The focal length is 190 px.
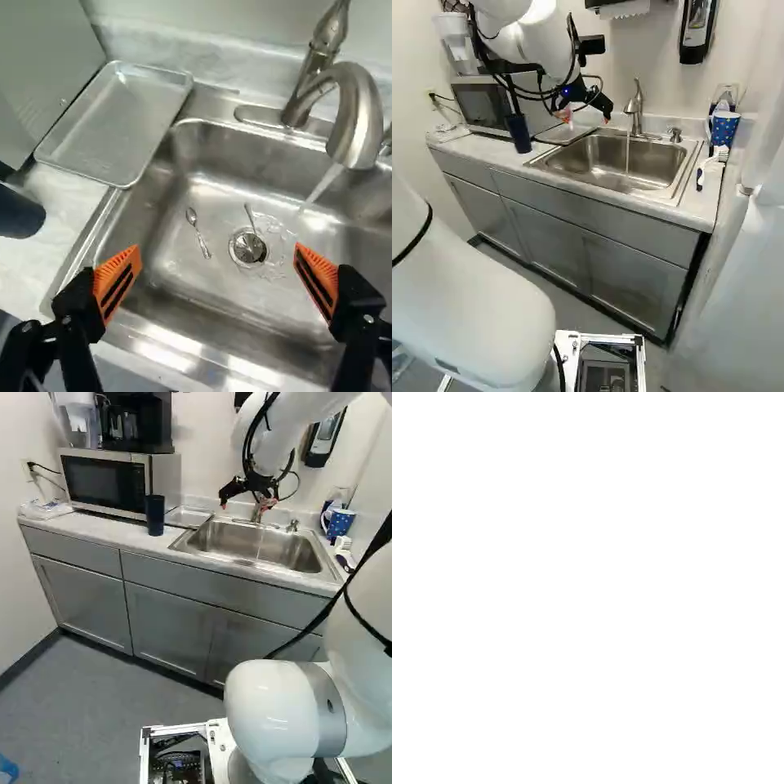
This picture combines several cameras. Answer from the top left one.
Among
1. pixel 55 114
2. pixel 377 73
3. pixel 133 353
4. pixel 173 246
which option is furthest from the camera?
pixel 173 246

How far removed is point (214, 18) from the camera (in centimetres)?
40.8

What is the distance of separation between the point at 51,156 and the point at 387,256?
731mm

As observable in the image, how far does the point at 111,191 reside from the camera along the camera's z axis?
0.40m

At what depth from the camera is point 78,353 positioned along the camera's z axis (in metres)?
0.09

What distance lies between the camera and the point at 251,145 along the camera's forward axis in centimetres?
46.1

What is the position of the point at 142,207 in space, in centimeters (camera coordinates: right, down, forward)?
(-11.7, 2.5, 44.5)

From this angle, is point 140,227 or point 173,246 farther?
point 173,246

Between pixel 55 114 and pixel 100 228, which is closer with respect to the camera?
pixel 100 228

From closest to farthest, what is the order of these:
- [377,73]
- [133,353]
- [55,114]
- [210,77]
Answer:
[133,353], [377,73], [55,114], [210,77]

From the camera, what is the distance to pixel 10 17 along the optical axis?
1.065 feet

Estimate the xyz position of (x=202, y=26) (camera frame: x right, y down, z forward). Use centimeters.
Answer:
(1.6, -36.5, 43.1)

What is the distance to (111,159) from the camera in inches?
16.97

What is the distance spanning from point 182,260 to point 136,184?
256 millimetres

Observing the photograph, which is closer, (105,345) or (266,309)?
(105,345)

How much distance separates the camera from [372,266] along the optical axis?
0.39 m

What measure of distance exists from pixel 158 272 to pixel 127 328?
0.22 metres

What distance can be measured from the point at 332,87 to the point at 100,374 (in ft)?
4.81

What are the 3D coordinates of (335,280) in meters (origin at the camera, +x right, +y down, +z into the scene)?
(0.091, 0.055, 0.116)

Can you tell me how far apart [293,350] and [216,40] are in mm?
686

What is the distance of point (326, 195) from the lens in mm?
489

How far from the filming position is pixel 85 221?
0.38 m

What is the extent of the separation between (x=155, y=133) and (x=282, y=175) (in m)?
0.33
